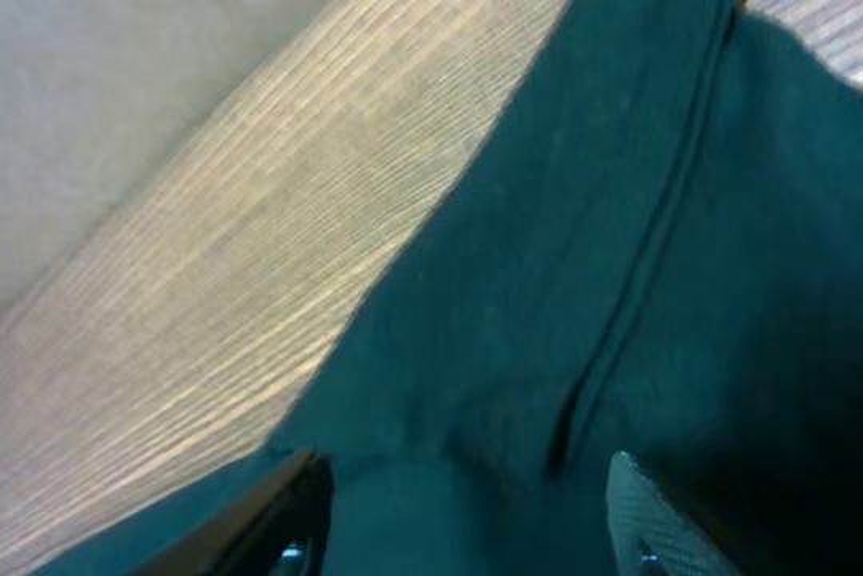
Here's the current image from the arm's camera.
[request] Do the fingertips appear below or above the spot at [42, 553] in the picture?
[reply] above
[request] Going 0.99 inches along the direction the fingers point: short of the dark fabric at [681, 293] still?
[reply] yes
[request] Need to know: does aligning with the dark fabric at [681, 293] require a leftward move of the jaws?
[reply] no
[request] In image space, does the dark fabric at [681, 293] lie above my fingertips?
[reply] yes
